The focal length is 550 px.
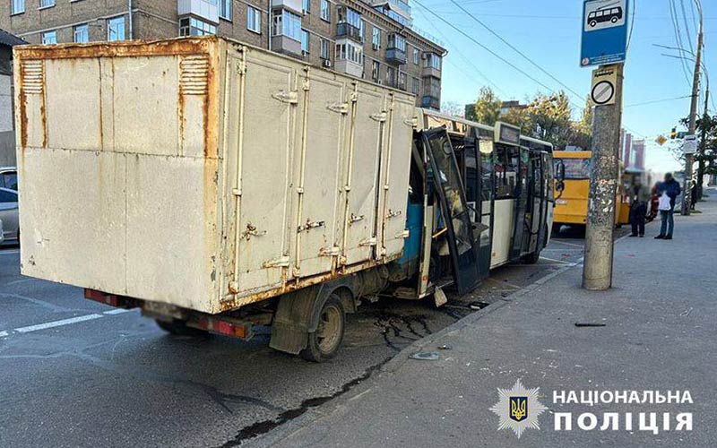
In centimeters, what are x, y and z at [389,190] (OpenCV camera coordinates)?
(32, -35, 578)

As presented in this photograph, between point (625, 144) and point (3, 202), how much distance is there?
1183 cm

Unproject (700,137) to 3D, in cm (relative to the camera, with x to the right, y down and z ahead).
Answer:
(1843, -466, 2989)

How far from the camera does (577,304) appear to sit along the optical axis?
24.8ft

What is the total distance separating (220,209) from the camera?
12.3 feet

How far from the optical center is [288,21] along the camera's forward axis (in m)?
37.8

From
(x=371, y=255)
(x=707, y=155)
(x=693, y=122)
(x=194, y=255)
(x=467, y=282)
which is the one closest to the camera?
(x=194, y=255)

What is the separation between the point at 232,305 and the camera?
3.97 meters

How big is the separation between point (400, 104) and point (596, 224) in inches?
168

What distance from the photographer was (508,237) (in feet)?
32.0

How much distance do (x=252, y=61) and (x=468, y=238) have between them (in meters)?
4.27

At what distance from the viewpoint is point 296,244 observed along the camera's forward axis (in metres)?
4.49

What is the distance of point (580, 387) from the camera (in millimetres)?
4598

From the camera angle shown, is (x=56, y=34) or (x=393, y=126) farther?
(x=56, y=34)

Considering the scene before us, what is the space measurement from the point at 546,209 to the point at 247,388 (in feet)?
27.4

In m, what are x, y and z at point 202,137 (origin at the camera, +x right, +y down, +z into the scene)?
(-1.04, -0.58, 3.70)

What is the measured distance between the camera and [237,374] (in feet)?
16.5

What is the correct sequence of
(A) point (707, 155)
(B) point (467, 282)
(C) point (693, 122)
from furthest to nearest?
(A) point (707, 155), (C) point (693, 122), (B) point (467, 282)

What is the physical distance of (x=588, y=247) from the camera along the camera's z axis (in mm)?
8500

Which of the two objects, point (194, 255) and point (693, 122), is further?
point (693, 122)

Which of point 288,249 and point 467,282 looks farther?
point 467,282

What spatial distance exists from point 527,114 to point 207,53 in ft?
157

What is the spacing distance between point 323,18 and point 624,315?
41624 millimetres
